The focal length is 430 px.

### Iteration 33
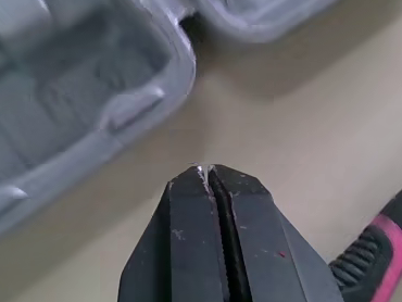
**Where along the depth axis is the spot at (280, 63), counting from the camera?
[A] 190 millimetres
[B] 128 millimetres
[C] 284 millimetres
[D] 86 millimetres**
[B] 128 millimetres

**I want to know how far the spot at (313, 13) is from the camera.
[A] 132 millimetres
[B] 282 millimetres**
[A] 132 millimetres

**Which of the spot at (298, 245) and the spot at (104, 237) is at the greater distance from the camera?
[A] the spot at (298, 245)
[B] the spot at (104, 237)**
[B] the spot at (104, 237)


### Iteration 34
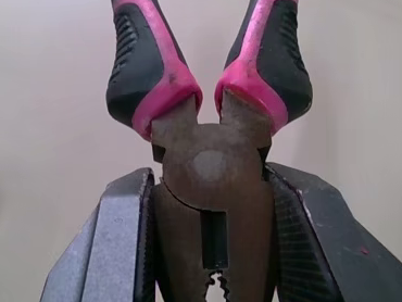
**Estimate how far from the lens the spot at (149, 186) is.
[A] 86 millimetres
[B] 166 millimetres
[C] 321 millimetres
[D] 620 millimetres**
[A] 86 millimetres


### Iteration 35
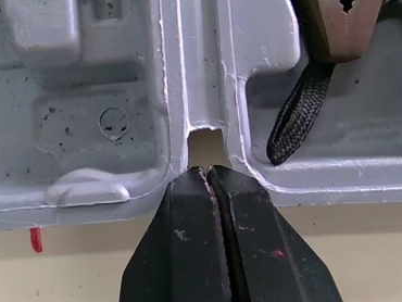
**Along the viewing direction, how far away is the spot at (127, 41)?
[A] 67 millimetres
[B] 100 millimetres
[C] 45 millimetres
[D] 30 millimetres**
[B] 100 millimetres


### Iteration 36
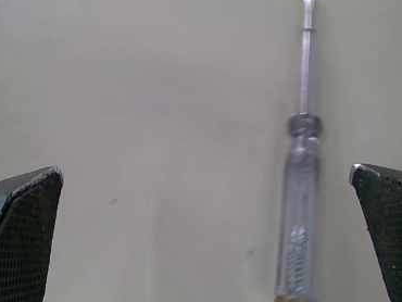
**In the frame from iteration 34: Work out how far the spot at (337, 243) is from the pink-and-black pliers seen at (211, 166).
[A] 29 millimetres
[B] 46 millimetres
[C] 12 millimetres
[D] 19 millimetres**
[A] 29 millimetres

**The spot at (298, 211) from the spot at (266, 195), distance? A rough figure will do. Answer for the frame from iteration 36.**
12 millimetres

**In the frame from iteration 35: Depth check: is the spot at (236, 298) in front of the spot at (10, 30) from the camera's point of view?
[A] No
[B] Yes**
[B] Yes

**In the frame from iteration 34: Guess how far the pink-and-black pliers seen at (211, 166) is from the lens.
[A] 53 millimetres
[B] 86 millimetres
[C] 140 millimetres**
[B] 86 millimetres

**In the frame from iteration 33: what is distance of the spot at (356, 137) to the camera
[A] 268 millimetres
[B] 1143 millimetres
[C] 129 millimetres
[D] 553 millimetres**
[C] 129 millimetres

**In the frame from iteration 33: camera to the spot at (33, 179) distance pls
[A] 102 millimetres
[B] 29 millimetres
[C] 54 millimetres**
[A] 102 millimetres

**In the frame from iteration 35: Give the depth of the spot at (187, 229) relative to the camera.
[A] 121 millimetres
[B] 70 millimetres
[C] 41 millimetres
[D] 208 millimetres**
[B] 70 millimetres

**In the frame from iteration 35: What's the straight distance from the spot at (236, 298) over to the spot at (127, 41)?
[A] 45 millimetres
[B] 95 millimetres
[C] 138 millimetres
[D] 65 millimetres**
[D] 65 millimetres

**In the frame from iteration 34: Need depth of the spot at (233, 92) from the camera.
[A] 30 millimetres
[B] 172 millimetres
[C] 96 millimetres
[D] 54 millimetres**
[C] 96 millimetres

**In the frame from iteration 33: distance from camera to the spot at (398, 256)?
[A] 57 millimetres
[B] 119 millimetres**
[B] 119 millimetres

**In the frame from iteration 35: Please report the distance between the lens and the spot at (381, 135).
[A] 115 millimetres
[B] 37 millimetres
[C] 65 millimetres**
[A] 115 millimetres

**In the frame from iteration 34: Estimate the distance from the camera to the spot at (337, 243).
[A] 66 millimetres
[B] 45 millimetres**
[A] 66 millimetres

